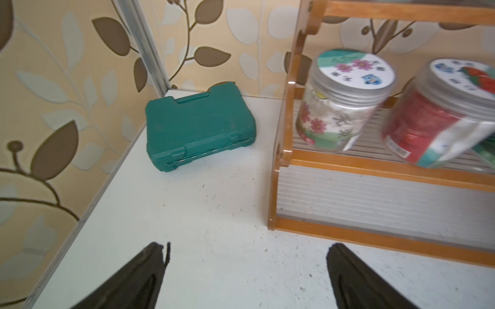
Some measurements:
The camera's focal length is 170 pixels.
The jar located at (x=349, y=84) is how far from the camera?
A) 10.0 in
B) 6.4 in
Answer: B
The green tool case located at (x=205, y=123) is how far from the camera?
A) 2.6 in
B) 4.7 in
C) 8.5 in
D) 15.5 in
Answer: D
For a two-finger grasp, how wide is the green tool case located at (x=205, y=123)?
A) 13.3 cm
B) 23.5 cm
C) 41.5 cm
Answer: B
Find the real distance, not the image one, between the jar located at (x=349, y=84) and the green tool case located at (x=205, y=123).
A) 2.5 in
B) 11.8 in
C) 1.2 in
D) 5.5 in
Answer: B
